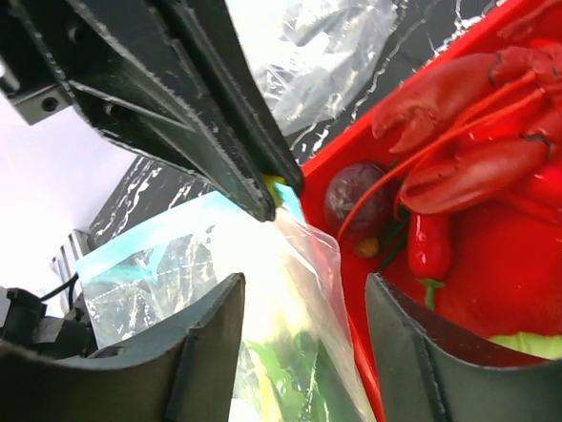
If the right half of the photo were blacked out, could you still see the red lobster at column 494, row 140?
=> No.
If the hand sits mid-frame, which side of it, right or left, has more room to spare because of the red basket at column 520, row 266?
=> Left.
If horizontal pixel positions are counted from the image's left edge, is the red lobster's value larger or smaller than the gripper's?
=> Larger.
